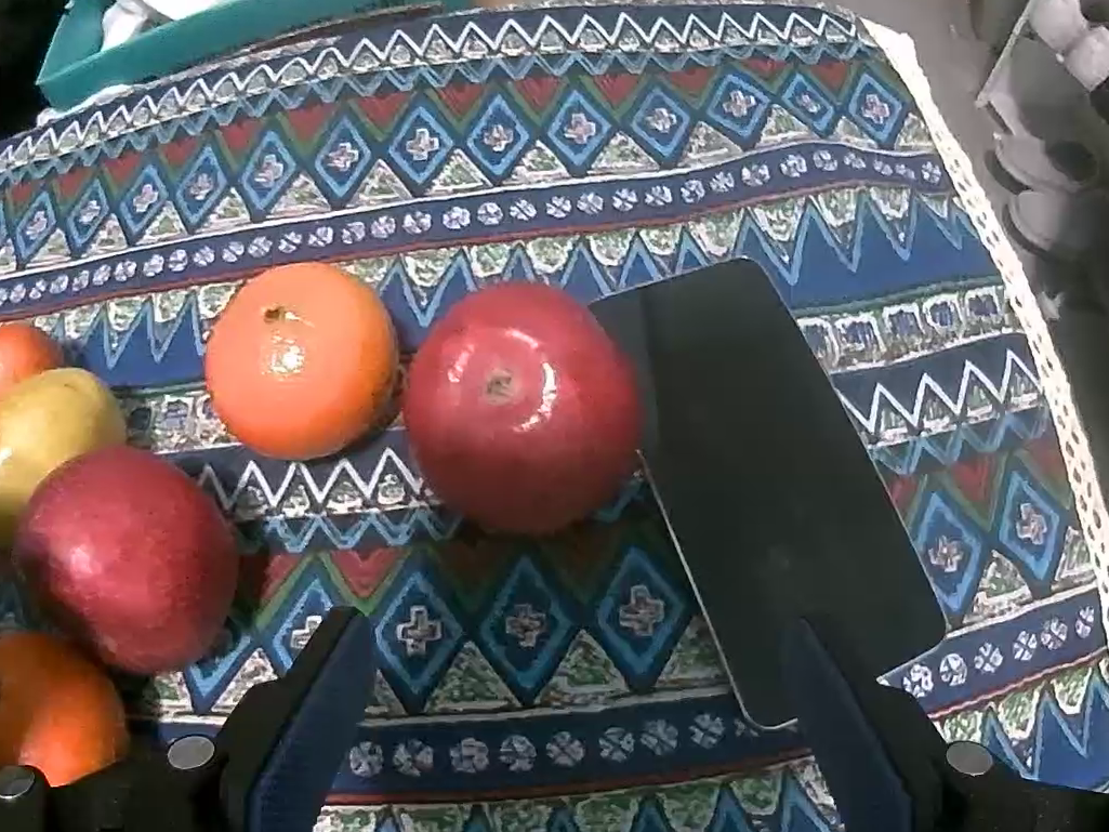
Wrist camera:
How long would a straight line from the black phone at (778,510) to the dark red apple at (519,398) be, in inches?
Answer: About 3.7 inches, straight-line.
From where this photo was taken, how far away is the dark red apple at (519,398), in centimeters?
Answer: Close to 17.0 centimeters.
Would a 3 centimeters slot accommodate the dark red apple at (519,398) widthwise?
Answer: no
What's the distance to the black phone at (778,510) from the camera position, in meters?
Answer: 0.207 meters.
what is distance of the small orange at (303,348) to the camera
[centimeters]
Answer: Maybe 18.5 centimeters.
